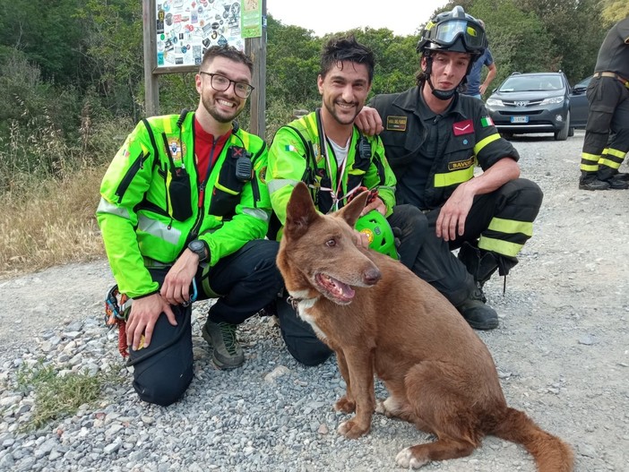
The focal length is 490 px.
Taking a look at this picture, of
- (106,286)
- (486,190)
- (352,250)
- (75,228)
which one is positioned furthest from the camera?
(75,228)

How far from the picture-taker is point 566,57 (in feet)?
105

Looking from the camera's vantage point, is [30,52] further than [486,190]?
Yes

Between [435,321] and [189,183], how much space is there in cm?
180

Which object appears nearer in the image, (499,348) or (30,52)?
(499,348)

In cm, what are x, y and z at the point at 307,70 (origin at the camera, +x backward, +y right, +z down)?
(-1484, -20, -498)

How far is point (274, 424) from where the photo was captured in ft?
9.15

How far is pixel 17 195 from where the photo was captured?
23.8 ft

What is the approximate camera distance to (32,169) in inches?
342

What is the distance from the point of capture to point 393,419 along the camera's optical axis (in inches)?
111

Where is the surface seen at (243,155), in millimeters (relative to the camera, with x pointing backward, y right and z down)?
(-3492, -503, -570)

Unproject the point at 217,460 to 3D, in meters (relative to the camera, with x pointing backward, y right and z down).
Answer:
(-2.52, -0.50, 1.15)

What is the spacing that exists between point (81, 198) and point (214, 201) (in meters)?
4.31

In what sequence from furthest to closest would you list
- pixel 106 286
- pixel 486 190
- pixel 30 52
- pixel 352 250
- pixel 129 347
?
pixel 30 52 → pixel 106 286 → pixel 486 190 → pixel 129 347 → pixel 352 250

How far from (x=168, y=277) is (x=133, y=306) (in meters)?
0.28

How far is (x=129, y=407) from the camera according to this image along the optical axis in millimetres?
2975

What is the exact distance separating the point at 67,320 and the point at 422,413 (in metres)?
3.19

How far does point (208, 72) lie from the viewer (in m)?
3.42

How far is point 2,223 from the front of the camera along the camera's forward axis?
20.6ft

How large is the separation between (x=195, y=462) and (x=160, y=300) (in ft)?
3.37

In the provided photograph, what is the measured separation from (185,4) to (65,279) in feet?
10.7

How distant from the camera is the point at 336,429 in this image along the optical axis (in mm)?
2740
